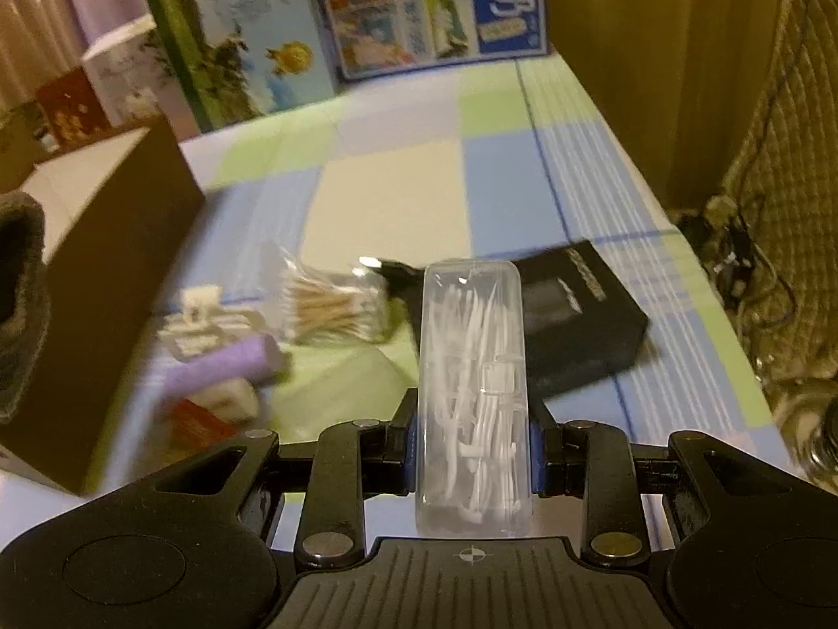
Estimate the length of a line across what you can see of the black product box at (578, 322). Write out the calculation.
Real span: about 8.6 cm
Endpoints: (555, 248), (596, 380)
Span in pixels = sqrt((596 - 555)^2 + (380 - 248)^2) = 138 px
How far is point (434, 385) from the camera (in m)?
0.12
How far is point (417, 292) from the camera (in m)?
0.30
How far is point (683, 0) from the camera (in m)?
0.65
